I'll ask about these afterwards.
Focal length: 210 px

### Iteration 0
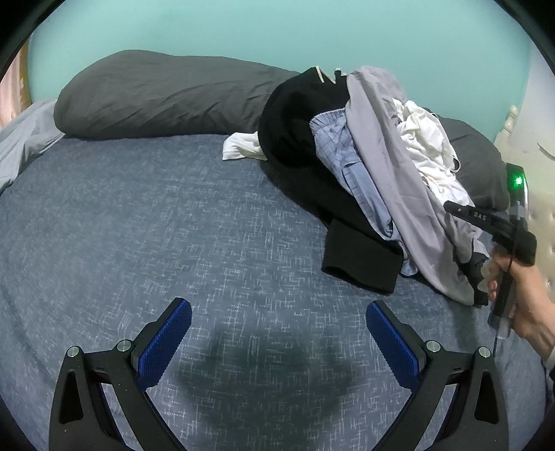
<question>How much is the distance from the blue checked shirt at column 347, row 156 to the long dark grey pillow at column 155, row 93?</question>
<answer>Roughly 46.6 cm</answer>
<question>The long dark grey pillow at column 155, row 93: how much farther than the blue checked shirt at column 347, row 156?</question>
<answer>Roughly 8.2 cm</answer>

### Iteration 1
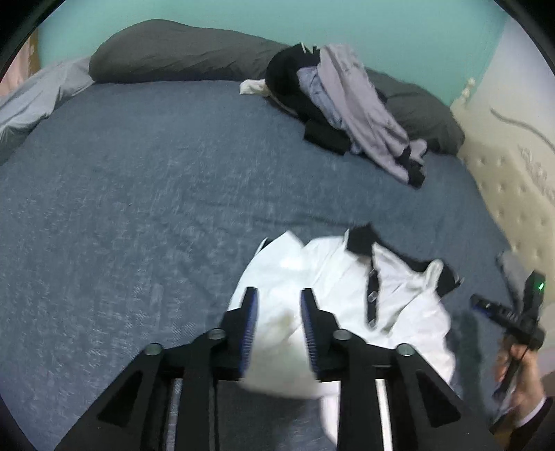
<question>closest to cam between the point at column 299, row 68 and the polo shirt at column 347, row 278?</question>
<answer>The polo shirt at column 347, row 278</answer>
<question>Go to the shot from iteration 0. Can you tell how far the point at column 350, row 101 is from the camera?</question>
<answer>Roughly 30.1 cm</answer>
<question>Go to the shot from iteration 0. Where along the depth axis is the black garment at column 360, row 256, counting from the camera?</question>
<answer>Roughly 27.7 cm</answer>
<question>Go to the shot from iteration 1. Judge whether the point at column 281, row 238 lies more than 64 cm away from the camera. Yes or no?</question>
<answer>No</answer>
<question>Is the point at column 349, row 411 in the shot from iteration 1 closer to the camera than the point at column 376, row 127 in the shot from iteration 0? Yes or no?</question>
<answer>Yes</answer>
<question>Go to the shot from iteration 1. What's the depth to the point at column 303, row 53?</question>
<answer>Roughly 49.2 cm</answer>
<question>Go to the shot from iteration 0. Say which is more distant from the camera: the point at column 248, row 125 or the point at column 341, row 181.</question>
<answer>The point at column 248, row 125</answer>
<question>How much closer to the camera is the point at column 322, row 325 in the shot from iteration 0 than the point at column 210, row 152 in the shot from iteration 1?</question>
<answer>14.6 cm</answer>
